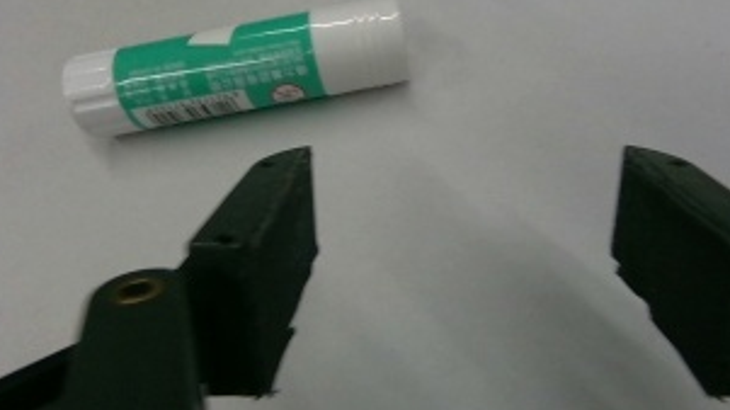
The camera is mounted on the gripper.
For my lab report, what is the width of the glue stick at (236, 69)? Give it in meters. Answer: 0.024 m
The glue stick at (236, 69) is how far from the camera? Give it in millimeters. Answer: 149 mm
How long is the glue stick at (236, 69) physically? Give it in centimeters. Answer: 9.8 cm
